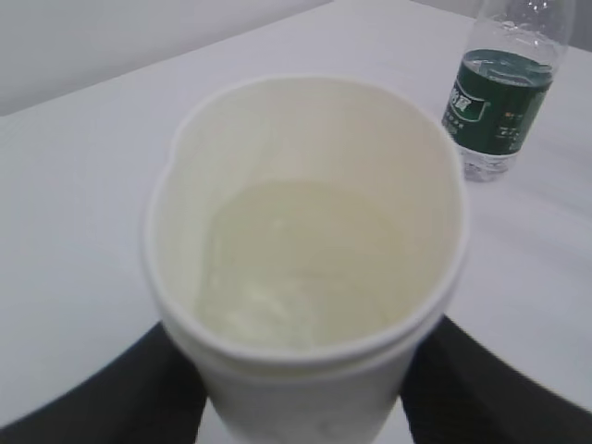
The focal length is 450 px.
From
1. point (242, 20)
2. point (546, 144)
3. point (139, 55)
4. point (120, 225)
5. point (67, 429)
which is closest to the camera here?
point (67, 429)

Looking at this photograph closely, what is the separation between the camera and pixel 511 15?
278 millimetres

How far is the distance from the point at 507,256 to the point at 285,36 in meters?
0.378

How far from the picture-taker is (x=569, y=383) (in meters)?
0.225

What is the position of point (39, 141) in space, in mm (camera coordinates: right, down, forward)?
(-194, -50, 346)

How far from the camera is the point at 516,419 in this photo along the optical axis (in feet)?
0.216

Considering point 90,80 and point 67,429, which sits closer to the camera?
point 67,429

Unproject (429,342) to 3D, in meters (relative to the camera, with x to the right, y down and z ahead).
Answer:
(0.027, 0.028, 0.093)

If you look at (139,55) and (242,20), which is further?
(242,20)

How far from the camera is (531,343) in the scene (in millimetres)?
241

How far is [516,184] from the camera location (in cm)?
34.8

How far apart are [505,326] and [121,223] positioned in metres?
0.232

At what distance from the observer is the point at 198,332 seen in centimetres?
10.1

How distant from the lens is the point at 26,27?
1.233 feet

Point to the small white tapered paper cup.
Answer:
(305, 268)

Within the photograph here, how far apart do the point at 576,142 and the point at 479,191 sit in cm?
13.6

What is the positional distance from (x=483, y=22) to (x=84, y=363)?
0.293 metres

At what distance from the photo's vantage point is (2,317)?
0.229m
